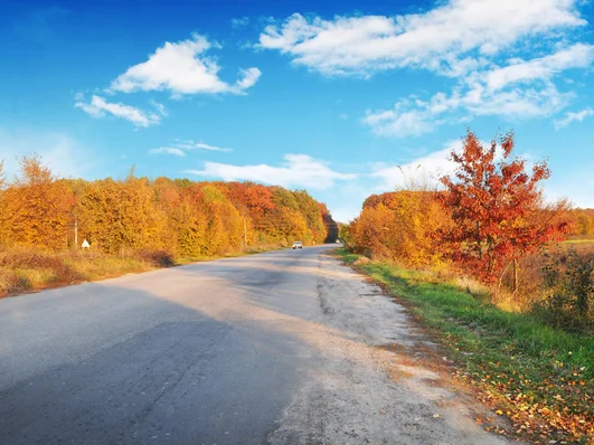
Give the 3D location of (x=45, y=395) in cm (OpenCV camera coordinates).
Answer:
(-267, 183, 420)

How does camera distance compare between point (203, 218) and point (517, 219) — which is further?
point (203, 218)

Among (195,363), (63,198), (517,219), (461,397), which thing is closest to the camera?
(461,397)

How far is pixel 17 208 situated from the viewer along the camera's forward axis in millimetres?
21504

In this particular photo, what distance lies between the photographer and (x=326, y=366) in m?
5.48

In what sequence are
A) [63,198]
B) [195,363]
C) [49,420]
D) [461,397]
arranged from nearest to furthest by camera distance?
[49,420] → [461,397] → [195,363] → [63,198]

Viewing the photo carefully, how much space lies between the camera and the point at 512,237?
11.3 m

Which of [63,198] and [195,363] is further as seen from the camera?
[63,198]

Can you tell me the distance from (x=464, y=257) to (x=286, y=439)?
1036 cm

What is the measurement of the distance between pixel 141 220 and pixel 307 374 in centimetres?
2321

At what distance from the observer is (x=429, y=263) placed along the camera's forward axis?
66.1ft

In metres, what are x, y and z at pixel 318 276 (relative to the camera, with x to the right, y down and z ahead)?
(0.96, 2.48, 18.48)

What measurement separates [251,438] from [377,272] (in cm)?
1737

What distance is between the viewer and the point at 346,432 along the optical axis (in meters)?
3.54

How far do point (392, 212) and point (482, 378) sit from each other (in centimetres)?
2258

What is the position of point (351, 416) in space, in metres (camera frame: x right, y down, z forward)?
(0.52, 1.85, 3.87)

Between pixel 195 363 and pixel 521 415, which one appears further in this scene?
pixel 195 363

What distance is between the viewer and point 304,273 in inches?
786

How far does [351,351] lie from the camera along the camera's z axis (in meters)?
6.24

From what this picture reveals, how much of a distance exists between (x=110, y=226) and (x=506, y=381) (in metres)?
24.7

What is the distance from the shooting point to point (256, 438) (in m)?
3.39

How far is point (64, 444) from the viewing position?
10.6ft

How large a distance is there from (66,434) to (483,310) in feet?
27.6
